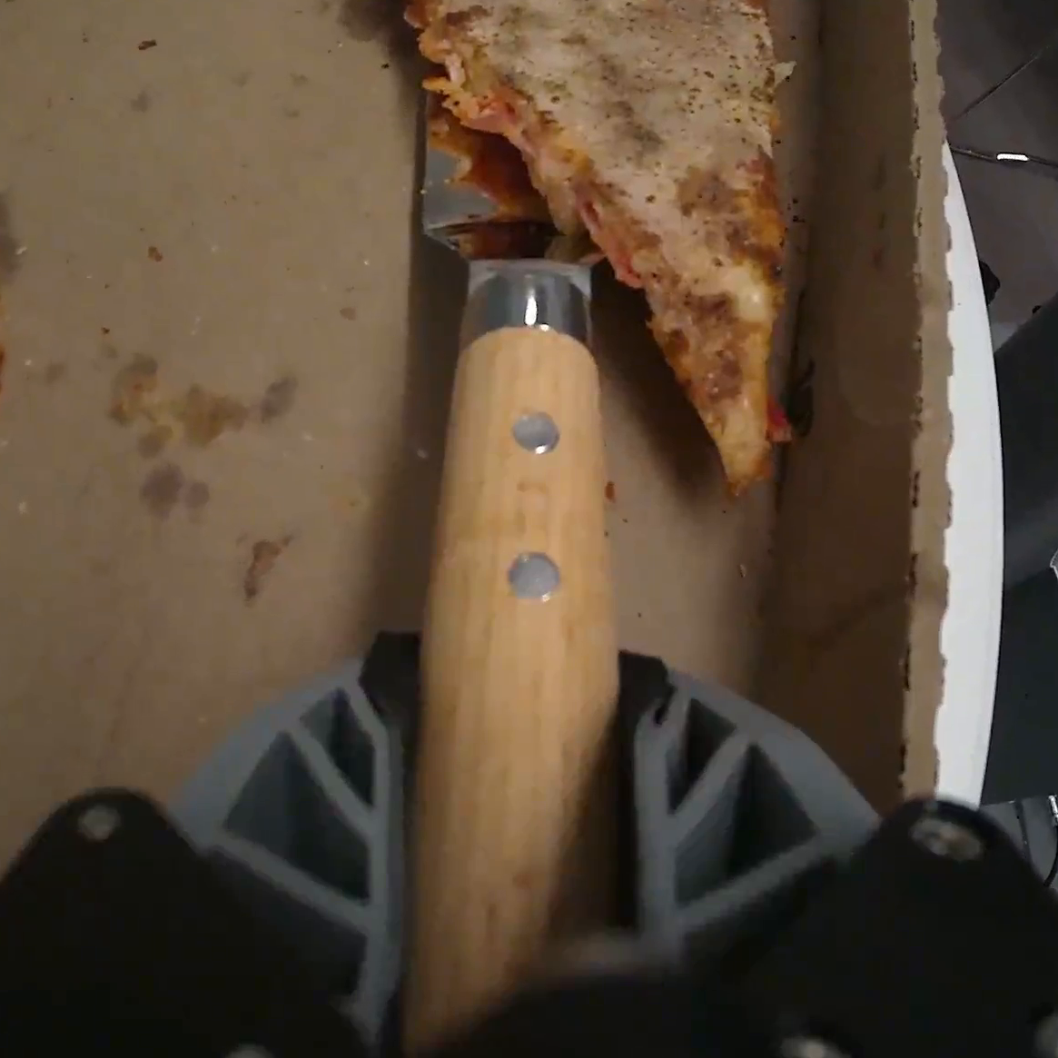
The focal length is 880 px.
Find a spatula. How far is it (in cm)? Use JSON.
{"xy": [519, 664], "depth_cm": 10.5}
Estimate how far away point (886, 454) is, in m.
0.13
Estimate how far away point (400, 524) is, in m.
0.15
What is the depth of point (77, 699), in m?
0.13
